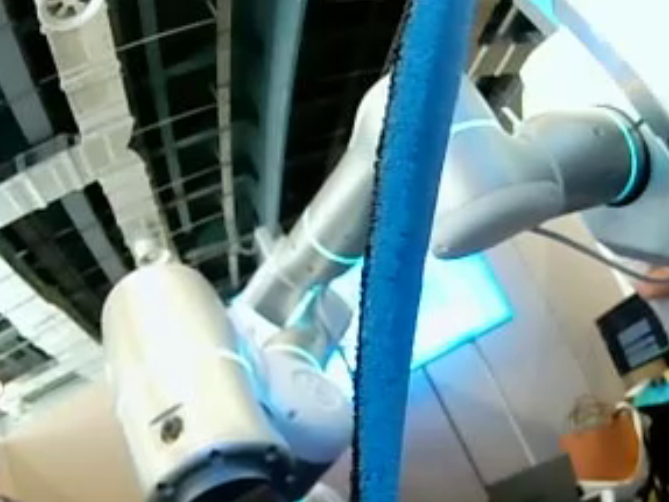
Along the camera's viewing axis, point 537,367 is 2.2 m out.
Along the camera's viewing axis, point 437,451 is 2.0 m out.
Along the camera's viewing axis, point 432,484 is 2.0 m out.
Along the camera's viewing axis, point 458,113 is 0.4 m out.
